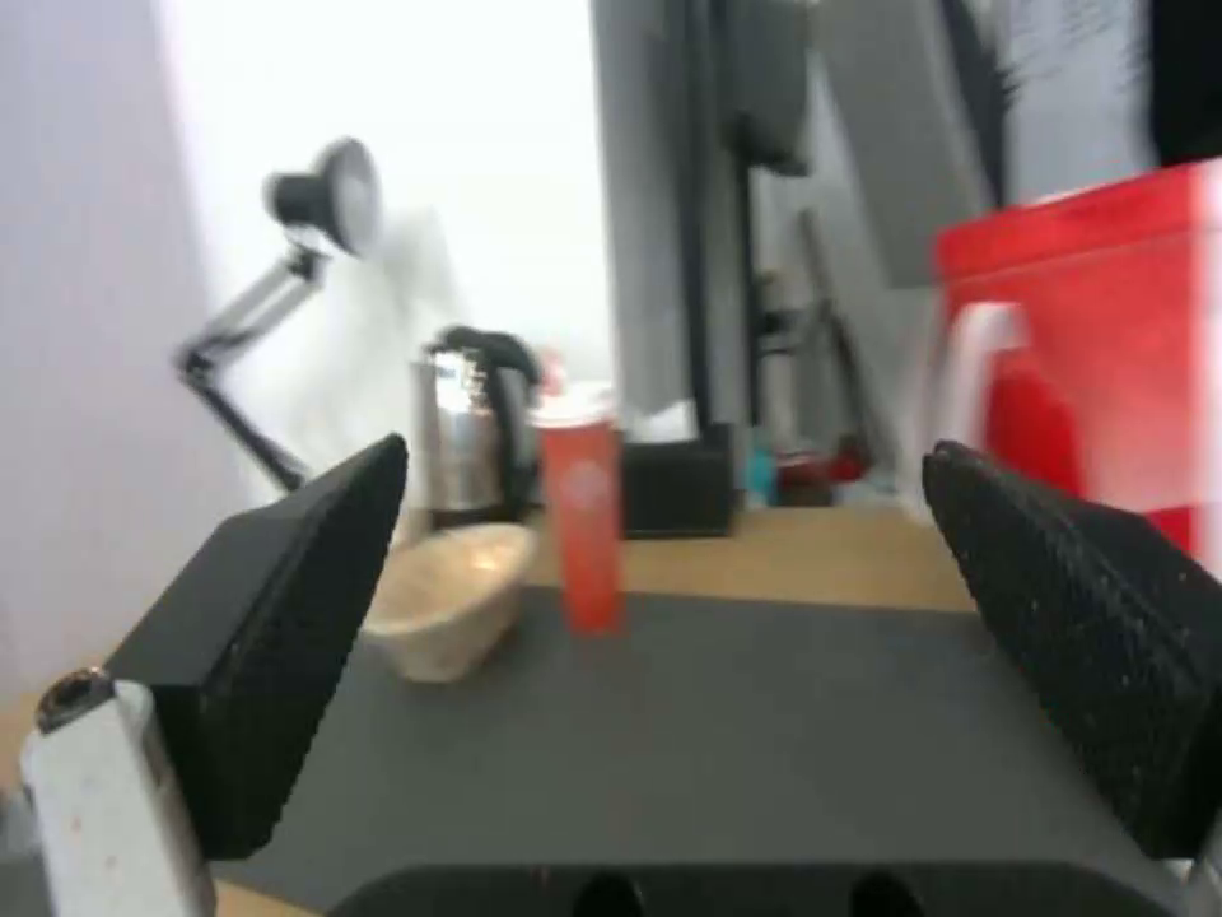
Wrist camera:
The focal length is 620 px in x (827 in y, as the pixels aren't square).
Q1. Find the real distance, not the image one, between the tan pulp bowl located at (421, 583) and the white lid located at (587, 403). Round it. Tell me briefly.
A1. Straight line: 24 centimetres.

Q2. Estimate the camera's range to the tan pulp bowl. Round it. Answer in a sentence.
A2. It's 67 centimetres away.

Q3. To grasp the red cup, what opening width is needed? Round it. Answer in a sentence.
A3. I'd say 7 centimetres.

